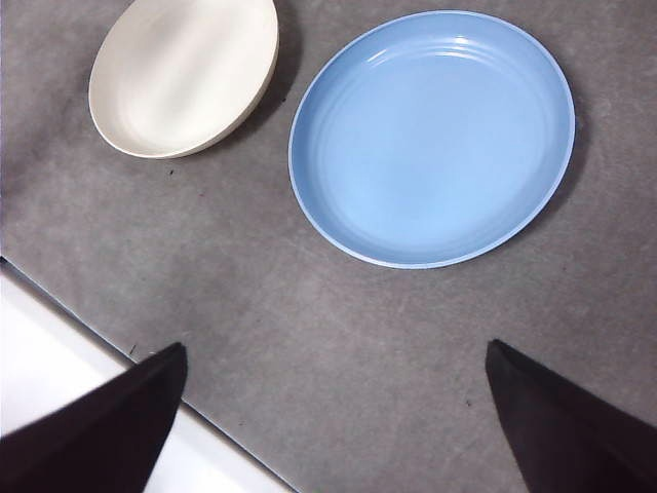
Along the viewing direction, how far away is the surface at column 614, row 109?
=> 0.31 metres.
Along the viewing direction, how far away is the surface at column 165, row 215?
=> 0.41 metres.
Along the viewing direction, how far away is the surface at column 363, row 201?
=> 0.35 metres.
